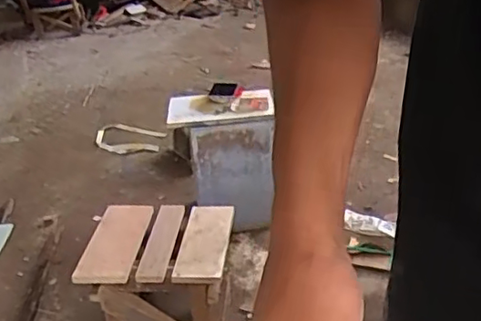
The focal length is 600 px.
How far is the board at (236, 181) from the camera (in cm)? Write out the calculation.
Endpoints: (238, 122), (237, 231)
Real size: about 32.1 cm
Size in the image = sqrt((238 - 237)^2 + (231 - 122)^2) = 109 px
Distance from the camera = focal length * real size / size in the image = 600 * 32.1 / 109 = 176.7 cm
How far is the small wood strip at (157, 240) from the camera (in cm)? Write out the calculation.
Endpoints: (173, 205), (147, 283)
Real size: about 18.5 cm
Size in the image = sqrt((173 - 147)^2 + (283 - 205)^2) = 82 px
Distance from the camera = focal length * real size / size in the image = 600 * 18.5 / 82 = 135.4 cm
